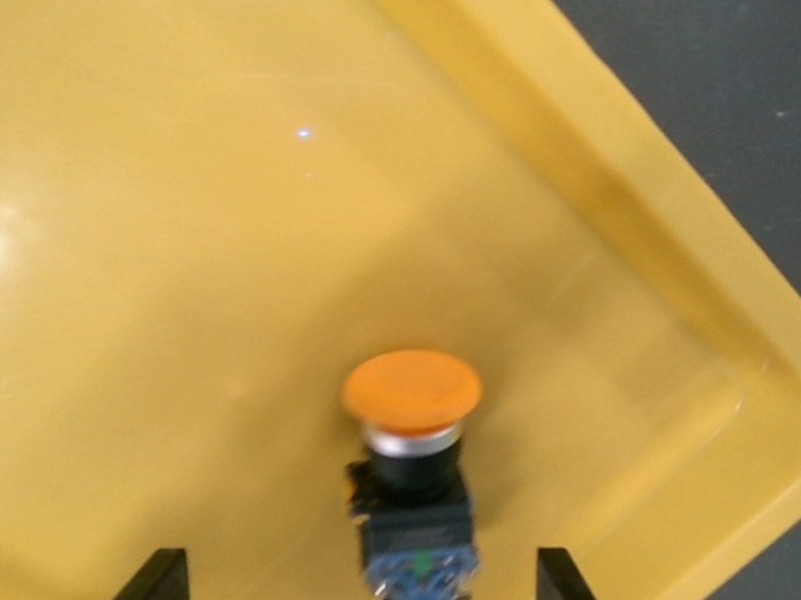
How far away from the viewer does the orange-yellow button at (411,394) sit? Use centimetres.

17 centimetres

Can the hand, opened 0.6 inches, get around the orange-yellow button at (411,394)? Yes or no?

no

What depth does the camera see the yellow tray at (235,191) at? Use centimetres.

17 centimetres

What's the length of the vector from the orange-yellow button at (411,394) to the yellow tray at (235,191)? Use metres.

0.07 metres

